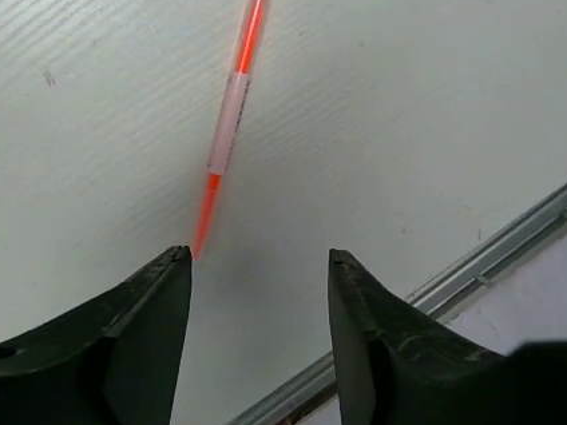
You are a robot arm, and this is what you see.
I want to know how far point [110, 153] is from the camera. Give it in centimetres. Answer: Somewhere near 24 centimetres.
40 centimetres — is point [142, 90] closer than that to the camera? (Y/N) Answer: Y
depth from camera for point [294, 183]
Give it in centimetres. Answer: About 27 centimetres.
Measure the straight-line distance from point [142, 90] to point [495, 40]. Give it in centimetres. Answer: Straight line: 18 centimetres.
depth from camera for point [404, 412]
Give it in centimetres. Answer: Looks like 6 centimetres.
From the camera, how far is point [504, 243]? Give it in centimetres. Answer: Point [504, 243] sits about 31 centimetres away.
